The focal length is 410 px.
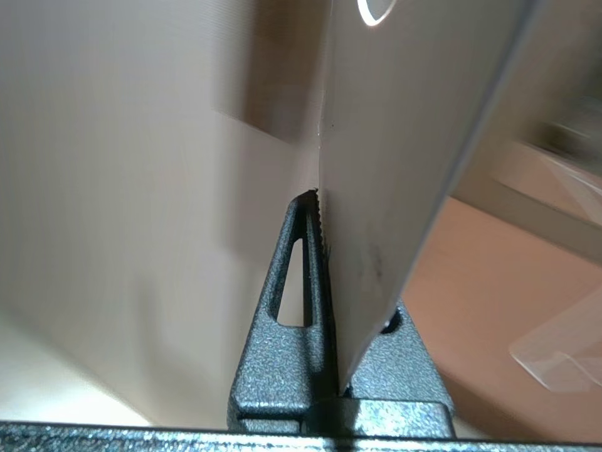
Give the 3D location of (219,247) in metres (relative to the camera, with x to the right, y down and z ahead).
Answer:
(-0.091, 0.024, 0.447)

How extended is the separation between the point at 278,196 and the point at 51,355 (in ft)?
3.004

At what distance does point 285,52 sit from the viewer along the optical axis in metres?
0.271

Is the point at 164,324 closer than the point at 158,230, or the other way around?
the point at 158,230

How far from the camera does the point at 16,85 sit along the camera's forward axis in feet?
1.552

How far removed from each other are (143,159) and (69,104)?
0.110m

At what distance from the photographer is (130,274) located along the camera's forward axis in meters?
0.582

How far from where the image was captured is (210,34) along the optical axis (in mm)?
313

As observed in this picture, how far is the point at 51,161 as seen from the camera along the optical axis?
1.724ft

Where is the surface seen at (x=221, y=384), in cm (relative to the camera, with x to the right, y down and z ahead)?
(-12.5, 24.7, 62.5)

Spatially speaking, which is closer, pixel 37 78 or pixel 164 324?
pixel 37 78

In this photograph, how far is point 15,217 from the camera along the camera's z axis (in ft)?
2.232

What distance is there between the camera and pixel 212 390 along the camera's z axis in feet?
2.148

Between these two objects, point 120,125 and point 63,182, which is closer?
point 120,125

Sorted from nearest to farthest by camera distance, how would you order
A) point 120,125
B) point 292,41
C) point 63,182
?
point 292,41 → point 120,125 → point 63,182

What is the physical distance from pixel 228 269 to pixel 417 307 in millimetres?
316

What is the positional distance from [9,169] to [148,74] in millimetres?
388

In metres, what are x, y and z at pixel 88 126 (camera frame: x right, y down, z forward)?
(-0.242, -0.113, 0.448)

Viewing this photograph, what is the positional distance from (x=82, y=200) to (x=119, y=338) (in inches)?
12.36

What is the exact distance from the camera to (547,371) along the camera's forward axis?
0.599m

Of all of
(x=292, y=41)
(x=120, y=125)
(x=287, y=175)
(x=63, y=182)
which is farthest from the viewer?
(x=63, y=182)

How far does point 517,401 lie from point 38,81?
0.726 metres

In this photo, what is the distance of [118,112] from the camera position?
0.409 metres
